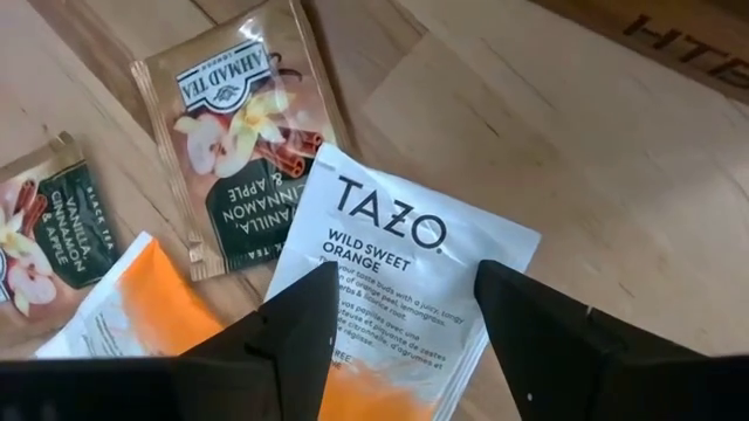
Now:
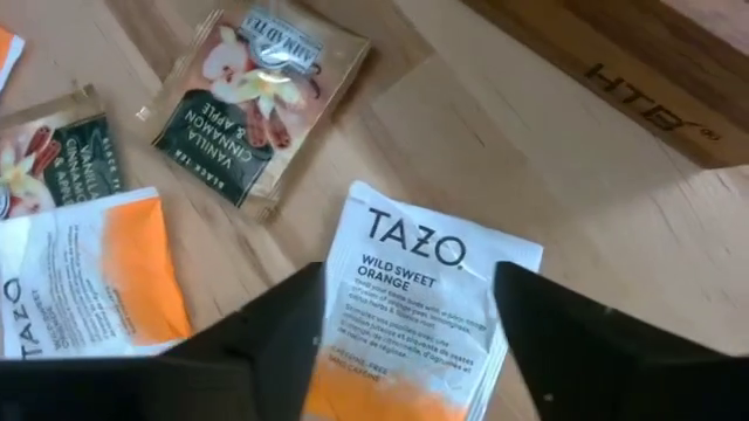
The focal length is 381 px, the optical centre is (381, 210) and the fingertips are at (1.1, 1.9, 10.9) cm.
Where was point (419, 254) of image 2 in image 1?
[393, 233]
